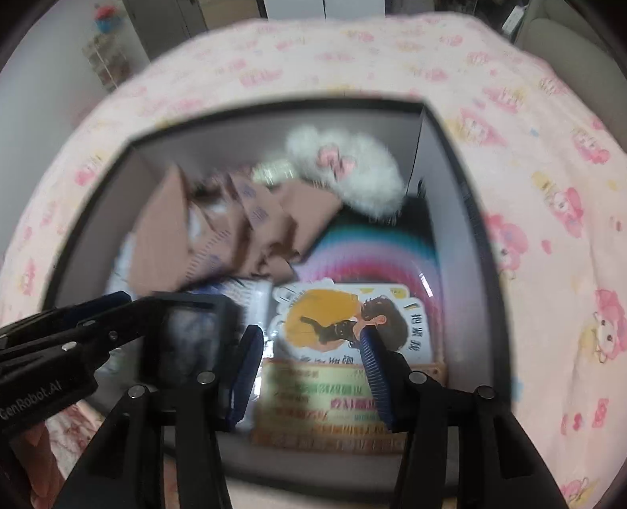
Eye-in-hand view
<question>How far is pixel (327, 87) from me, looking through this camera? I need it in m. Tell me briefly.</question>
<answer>The photo places pixel (327, 87) at a depth of 0.335 m.</answer>
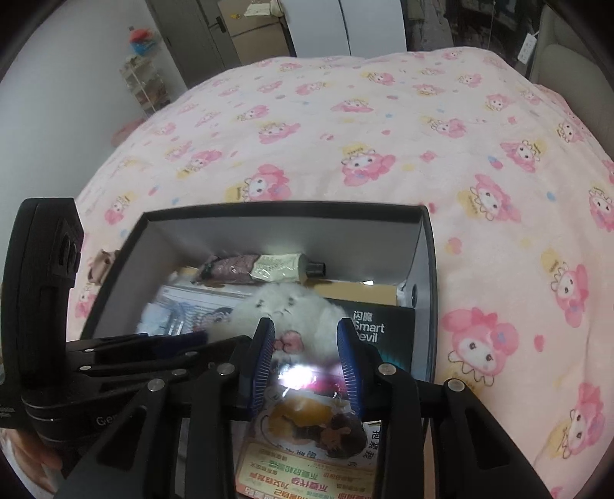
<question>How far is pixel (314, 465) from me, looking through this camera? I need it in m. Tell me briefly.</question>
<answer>The photo places pixel (314, 465) at a depth of 0.122 m.</answer>
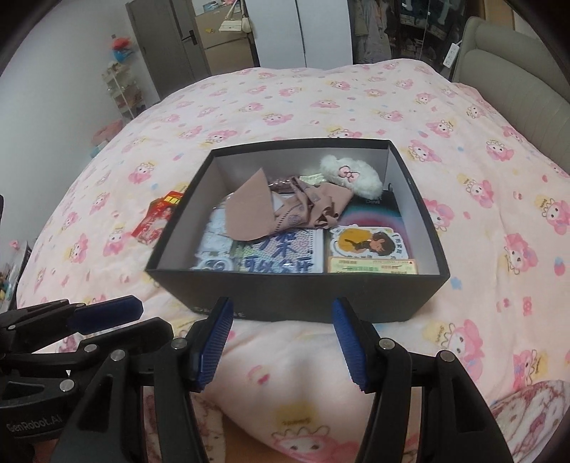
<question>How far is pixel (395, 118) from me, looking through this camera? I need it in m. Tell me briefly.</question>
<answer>The photo places pixel (395, 118) at a depth of 0.484 m.</answer>
